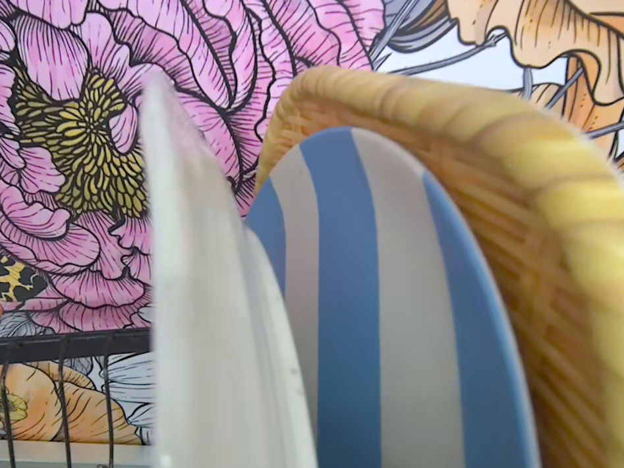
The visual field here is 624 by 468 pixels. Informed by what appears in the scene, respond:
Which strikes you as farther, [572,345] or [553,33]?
[553,33]

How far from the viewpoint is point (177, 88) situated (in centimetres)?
27.3

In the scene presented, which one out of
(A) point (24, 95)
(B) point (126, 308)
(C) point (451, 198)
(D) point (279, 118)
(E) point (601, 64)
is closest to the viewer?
(C) point (451, 198)

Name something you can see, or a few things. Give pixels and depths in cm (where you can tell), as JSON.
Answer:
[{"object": "blue-striped plate", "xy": [387, 354]}, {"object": "upright plain white plate", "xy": [215, 387]}, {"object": "squarish yellow woven plate", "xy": [592, 320], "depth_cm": 6.3}]

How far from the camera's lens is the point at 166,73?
268 mm

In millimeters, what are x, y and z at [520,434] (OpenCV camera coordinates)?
(34, 31, 71)

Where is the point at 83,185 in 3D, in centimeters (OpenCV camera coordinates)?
(-15.5, -2.9, 29.6)

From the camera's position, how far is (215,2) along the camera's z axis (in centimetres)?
25.4

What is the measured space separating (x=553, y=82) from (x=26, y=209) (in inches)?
13.93

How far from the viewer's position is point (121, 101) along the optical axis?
0.273 meters

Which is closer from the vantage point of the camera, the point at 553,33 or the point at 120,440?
the point at 553,33

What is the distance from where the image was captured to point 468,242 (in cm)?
8.6

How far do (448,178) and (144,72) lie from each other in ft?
0.746

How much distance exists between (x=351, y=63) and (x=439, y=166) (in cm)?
19.8

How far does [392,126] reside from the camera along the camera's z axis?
0.111 m

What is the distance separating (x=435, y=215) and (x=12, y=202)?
1.015 ft

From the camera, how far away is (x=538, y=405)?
72 mm

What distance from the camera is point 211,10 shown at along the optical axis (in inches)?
10.06
